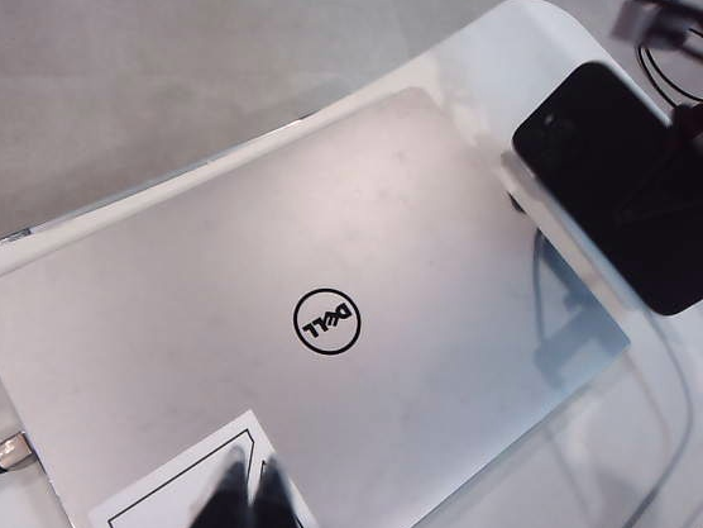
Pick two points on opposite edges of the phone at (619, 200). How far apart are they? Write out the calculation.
True size: about 8.5 cm
Opposite edges: (584, 231), (678, 149)
Apparent size = sqrt((678 - 584)^2 + (231 - 149)^2) = 125 px
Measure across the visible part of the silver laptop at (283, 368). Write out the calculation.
True size: about 32.2 cm
Opposite edges: (51, 478), (548, 245)
Apparent size = sqrt((548 - 51)^2 + (478 - 245)^2) = 549 px
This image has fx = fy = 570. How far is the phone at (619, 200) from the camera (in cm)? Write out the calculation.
Depth = focal length * true size / apparent size = 570 * 8.5 / 125 = 38.8 cm
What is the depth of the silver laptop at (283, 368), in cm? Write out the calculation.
Depth = focal length * true size / apparent size = 570 * 32.2 / 549 = 33.4 cm
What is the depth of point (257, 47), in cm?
132.6
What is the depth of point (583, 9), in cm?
158.2
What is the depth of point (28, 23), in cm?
124.2
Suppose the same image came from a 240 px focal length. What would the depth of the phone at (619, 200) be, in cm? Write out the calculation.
Depth = focal length * true size / apparent size = 240 * 8.5 / 125 = 16.3 cm
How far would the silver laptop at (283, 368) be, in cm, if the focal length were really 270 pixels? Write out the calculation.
Depth = focal length * true size / apparent size = 270 * 32.2 / 549 = 15.8 cm
